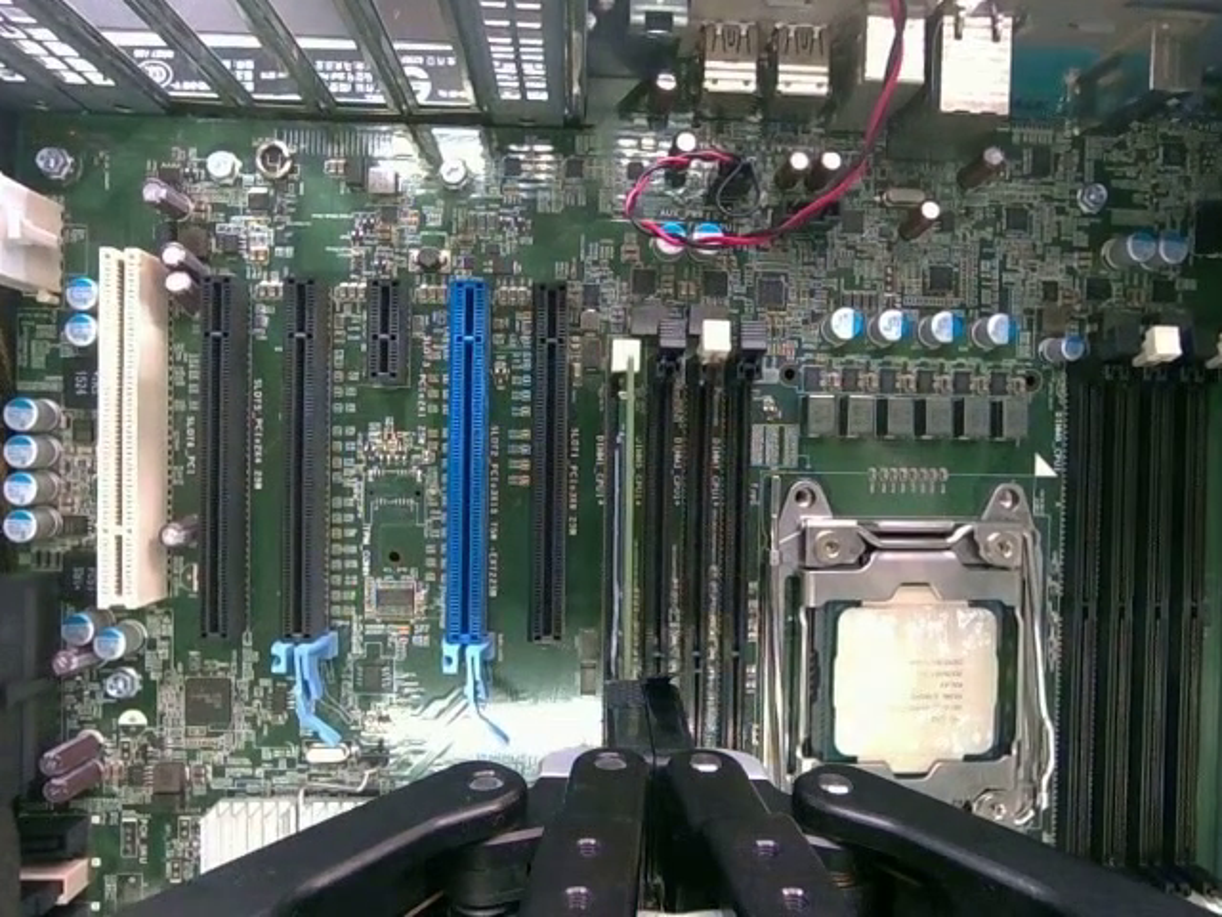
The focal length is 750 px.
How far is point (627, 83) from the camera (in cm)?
19.2
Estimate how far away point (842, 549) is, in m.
0.195
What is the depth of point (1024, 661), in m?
0.199
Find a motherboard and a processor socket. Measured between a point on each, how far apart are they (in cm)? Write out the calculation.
Motherboard: pixel (400, 556), depth ≈ 19.5 cm
Processor socket: pixel (917, 679), depth ≈ 19.5 cm
Offset across the image ≈ 13.8 cm
Depth offset = 19.5 - 19.5 = 0.0 cm
Distance = √(offset across the image² + depth offset²) = √(13.8² + 0.0²) = 13.8 cm
